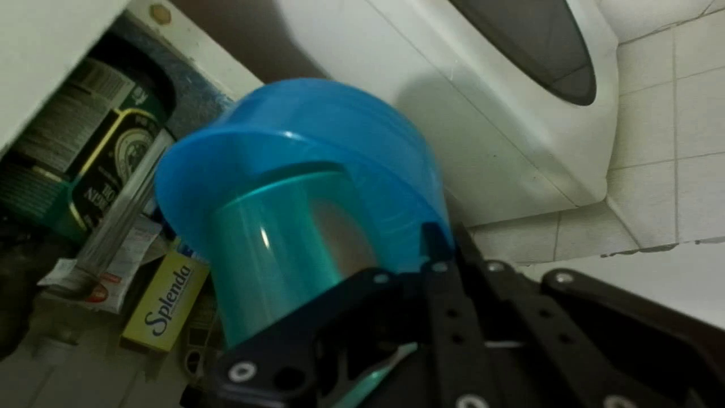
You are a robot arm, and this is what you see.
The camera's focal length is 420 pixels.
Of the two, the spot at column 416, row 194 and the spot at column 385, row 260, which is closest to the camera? spot at column 416, row 194
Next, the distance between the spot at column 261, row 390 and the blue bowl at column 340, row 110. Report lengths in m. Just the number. 0.094
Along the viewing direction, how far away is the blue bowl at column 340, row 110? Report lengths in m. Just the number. 0.145
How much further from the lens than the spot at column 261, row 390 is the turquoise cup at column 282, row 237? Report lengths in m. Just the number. 0.074
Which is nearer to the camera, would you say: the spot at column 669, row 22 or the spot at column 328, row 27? spot at column 328, row 27
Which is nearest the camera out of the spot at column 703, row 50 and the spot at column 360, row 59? spot at column 360, row 59
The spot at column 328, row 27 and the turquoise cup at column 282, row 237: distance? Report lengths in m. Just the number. 0.223
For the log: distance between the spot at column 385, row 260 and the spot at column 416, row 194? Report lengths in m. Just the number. 0.054
